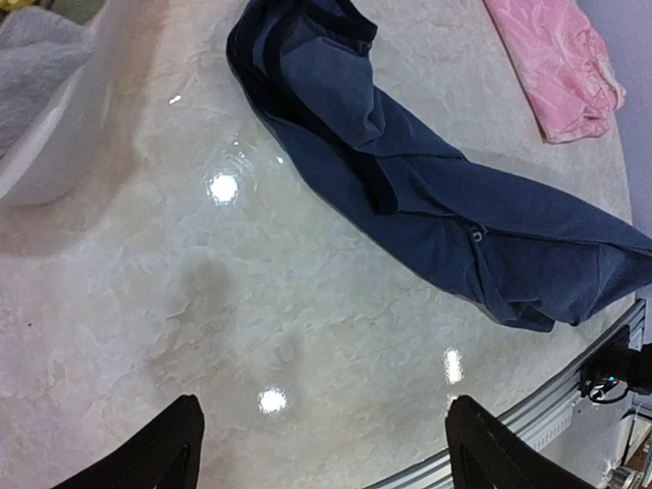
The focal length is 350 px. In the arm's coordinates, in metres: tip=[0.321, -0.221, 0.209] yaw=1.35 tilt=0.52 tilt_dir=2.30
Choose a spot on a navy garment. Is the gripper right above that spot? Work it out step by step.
Navy garment: at (501, 239)
Going straight down, the gripper lands at: (247, 296)
Error right in the picture ~ 0.269 m
Error up in the picture ~ 0.049 m
Picture right, in the arm's axes = (cos(yaw), sin(yaw)) = (cos(1.35), sin(1.35)) = (0.219, 0.976)
Picture up, in the arm's axes = (-sin(yaw), cos(yaw)) = (-0.976, 0.219)
Move = error right * picture right + error up * picture up = 0.269 * (0.219, 0.976) + 0.049 * (-0.976, 0.219) = (0.011, 0.273) m
New position = tip + move = (0.321, -0.221) + (0.011, 0.273) = (0.332, 0.052) m
Length of the move = sqrt(0.011**2 + 0.273**2) = 0.273 m
Lined up (within 0.02 m)? 0.273 >= 0.02, so no
